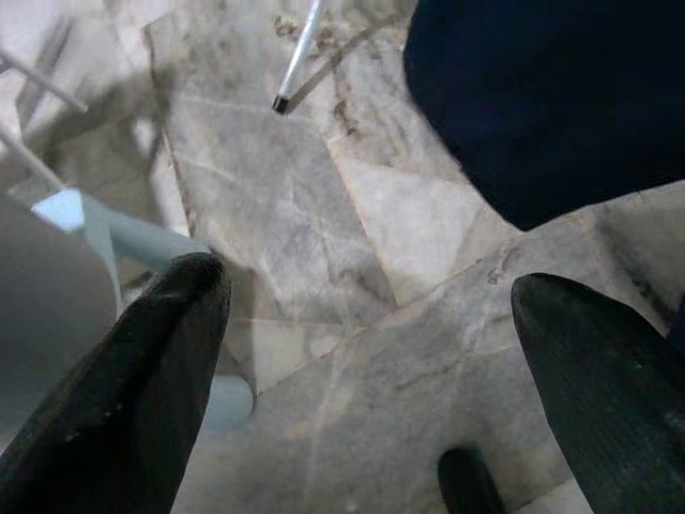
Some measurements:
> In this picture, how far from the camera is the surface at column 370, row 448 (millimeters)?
647
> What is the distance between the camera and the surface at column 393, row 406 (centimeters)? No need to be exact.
66
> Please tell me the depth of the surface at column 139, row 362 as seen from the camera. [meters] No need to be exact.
0.06
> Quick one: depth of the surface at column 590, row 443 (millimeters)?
72
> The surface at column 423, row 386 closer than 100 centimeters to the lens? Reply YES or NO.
YES
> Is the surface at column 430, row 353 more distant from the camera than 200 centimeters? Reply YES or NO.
NO
